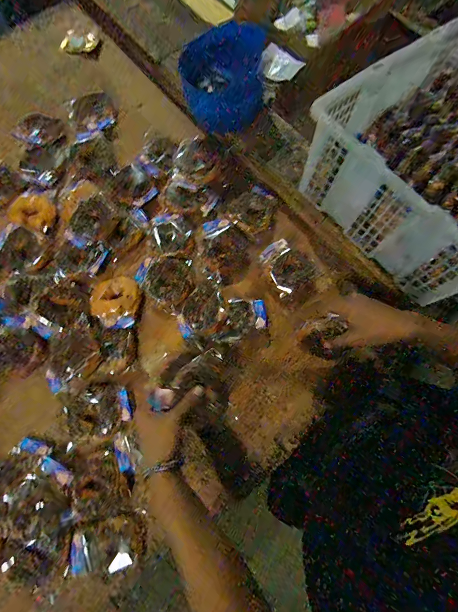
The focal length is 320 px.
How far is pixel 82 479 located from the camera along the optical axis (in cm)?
50.1

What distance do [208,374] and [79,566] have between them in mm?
331

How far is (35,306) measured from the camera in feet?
1.879

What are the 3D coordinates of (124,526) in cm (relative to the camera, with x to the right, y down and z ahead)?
(-16.0, 33.5, 49.3)

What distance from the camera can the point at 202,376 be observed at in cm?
55.9

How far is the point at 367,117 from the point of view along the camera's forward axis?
61.0 cm

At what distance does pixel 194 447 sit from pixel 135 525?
0.460 feet

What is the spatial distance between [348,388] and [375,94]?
0.518m

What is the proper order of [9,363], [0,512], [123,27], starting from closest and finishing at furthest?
[0,512] → [9,363] → [123,27]

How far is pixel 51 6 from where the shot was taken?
30.83 inches

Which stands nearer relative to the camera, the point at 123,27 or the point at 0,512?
the point at 0,512

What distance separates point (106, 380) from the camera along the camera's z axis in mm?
557

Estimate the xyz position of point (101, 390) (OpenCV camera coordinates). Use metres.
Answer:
(-0.217, 0.144, 0.550)

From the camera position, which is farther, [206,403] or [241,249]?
[241,249]

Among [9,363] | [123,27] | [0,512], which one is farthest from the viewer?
[123,27]

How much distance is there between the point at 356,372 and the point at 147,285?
1.284ft

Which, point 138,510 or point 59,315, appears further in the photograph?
point 59,315

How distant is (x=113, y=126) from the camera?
2.358ft

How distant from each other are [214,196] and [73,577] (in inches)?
26.69

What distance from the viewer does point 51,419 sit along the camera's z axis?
61.2 cm

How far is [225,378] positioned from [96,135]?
581mm

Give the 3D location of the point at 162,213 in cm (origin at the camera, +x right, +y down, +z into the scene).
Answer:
(-13.4, -18.6, 65.1)

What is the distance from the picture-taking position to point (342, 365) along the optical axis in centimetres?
51.7
